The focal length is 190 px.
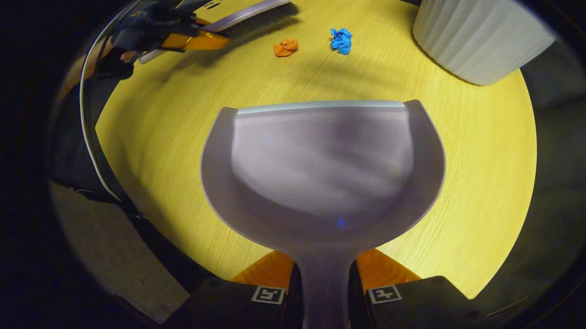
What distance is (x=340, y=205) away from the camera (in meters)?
0.163

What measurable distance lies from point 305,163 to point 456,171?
188 mm

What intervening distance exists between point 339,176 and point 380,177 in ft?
0.129

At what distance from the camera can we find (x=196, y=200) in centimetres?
23.2

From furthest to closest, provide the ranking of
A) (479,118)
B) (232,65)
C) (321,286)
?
(232,65) > (479,118) > (321,286)

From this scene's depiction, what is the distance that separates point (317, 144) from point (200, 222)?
199mm

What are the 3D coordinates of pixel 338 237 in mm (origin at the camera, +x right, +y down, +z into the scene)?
(35, 68, 138)

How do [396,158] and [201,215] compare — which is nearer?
[396,158]

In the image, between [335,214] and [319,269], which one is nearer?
[319,269]

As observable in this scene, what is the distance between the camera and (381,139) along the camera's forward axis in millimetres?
165

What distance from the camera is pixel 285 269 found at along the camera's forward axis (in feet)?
0.330

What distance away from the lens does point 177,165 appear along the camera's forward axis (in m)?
0.247

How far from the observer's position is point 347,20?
0.224 m

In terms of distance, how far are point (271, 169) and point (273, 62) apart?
18.3 cm

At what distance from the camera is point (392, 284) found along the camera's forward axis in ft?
0.208

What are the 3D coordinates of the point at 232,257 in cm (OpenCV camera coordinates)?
(-8.5, 13.9, 21.0)

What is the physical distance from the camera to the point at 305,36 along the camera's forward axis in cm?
23.5

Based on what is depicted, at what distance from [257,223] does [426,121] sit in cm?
18.6

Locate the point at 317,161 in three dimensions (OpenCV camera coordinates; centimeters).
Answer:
(2.3, -0.3, 17.7)

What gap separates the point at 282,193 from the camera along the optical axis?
0.177m

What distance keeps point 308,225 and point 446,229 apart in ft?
0.569

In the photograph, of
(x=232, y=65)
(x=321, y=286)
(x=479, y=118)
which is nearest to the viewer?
(x=321, y=286)

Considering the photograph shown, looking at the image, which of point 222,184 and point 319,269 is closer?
point 319,269
